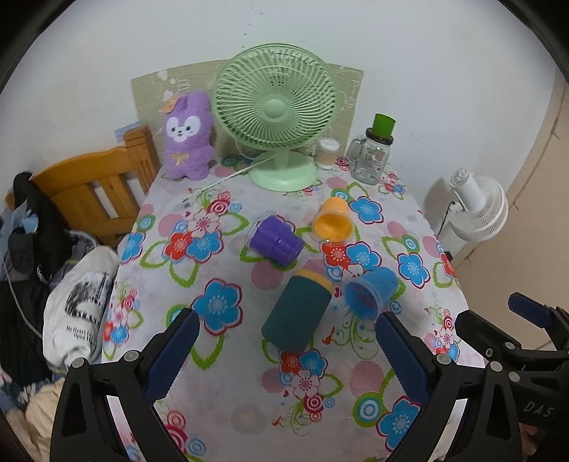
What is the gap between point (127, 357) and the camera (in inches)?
2.40

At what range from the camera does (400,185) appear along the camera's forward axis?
55.7cm

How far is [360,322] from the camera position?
1.048 ft

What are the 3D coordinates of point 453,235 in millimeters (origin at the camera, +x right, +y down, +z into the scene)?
(1037, -78, 1072)

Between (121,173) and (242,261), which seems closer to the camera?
(242,261)

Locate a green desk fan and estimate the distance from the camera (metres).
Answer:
(275,117), 0.310 metres

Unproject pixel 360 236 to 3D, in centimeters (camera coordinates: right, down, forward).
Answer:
(14.9, -2.3, 42.7)

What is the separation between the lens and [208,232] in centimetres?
40.6

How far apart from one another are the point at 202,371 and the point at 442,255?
0.532 m

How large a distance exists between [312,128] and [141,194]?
0.594 m

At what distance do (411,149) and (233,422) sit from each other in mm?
851

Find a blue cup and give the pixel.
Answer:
(370, 291)

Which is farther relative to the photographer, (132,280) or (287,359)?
(132,280)

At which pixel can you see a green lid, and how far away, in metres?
[383,126], 0.413 metres

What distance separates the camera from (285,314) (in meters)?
0.272

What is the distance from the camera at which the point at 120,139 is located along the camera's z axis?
0.435 metres

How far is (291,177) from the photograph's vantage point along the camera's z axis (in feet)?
1.626

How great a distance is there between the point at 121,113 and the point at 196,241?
0.453 metres

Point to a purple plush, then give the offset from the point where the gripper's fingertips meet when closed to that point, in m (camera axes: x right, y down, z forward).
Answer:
(187, 137), offset (-0.229, -0.290, 0.290)

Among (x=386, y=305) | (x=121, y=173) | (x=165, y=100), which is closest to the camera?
(x=386, y=305)

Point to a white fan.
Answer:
(479, 206)

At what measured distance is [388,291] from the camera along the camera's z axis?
0.970 feet

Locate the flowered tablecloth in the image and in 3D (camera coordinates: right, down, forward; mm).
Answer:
(227,383), at (-81, 188, 252)
